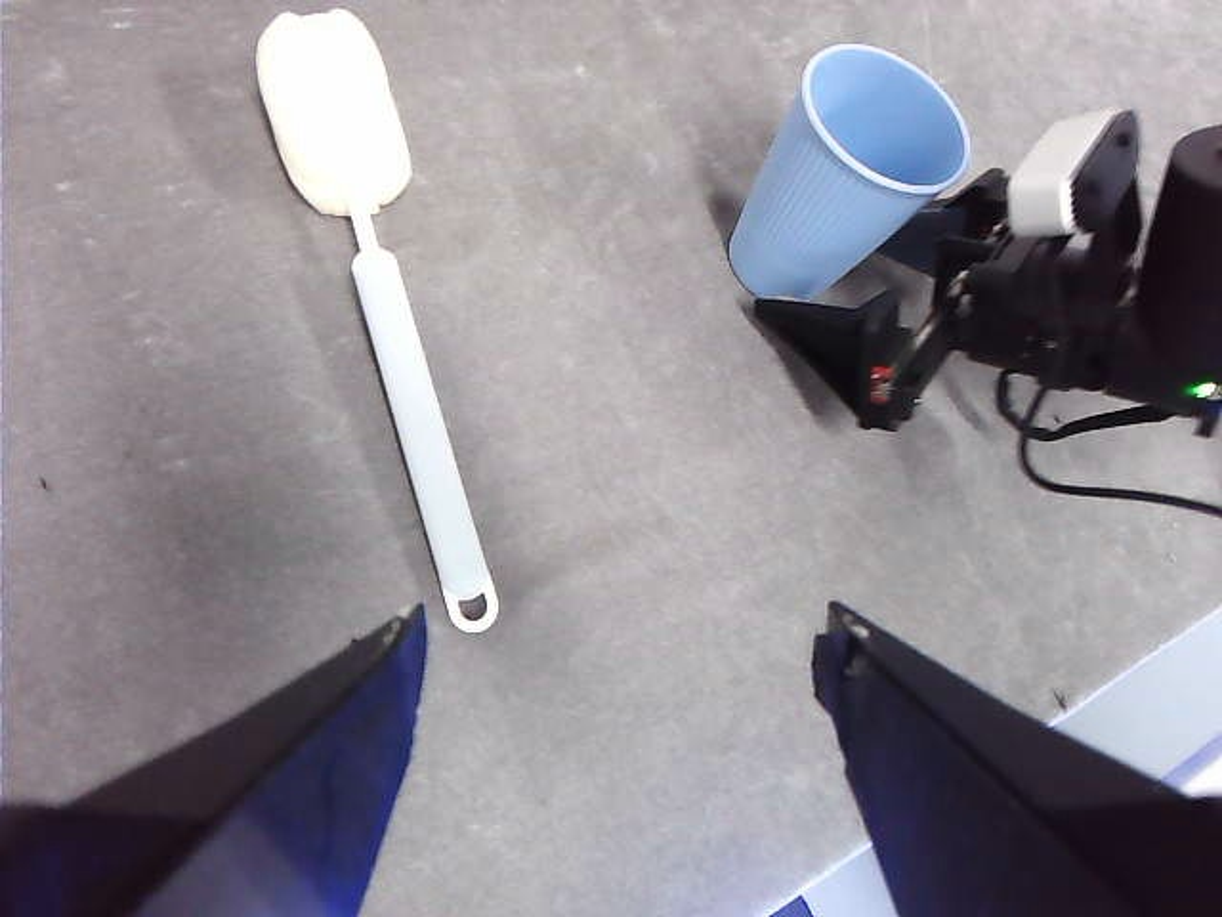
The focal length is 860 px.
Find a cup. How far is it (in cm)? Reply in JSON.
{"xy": [871, 142], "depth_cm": 43.5}
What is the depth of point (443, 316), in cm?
39.8
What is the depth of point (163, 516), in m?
0.322
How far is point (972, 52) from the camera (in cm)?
63.3
